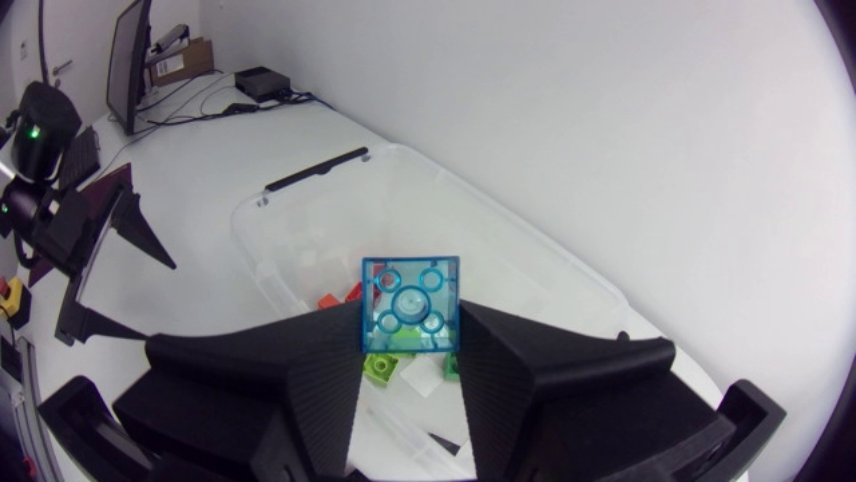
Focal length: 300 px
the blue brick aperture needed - 1.2 inches
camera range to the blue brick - 3.6 inches
